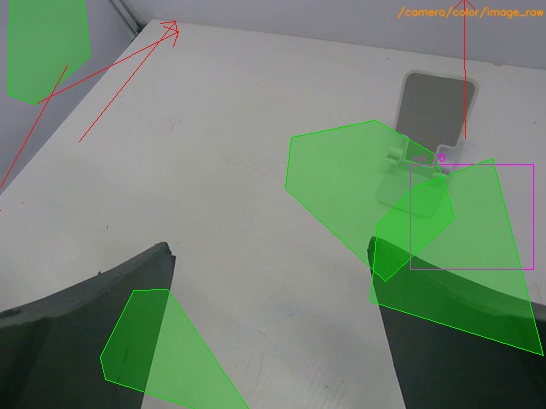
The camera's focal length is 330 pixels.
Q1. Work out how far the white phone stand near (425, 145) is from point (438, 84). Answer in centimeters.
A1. 6.0 cm

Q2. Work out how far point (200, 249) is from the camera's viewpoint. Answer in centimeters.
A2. 43.4 cm

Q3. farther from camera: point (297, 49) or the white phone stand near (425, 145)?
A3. point (297, 49)

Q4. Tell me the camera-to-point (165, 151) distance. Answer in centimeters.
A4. 53.6 cm

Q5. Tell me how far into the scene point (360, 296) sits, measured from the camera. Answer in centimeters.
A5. 34.7 cm

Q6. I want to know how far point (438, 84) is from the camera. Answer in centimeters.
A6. 30.0 cm

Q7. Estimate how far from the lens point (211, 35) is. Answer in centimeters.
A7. 64.6 cm

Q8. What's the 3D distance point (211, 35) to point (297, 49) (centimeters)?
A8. 20.3 cm

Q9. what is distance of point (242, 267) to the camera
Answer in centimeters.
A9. 40.4 cm

